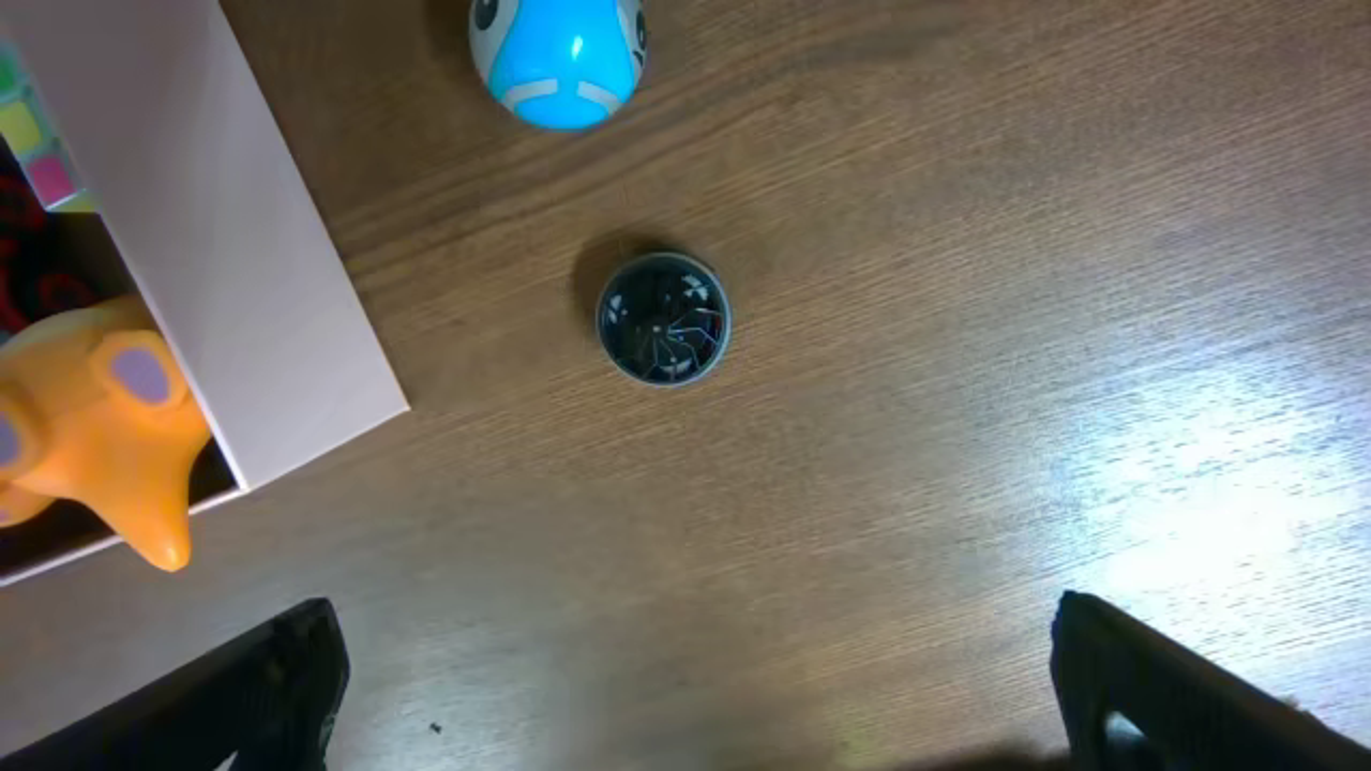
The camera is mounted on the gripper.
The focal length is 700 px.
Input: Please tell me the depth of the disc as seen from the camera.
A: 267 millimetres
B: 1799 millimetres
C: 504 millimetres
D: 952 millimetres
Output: A
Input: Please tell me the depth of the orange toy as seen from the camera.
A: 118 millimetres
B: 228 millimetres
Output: B
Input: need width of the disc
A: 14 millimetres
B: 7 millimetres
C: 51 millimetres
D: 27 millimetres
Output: C
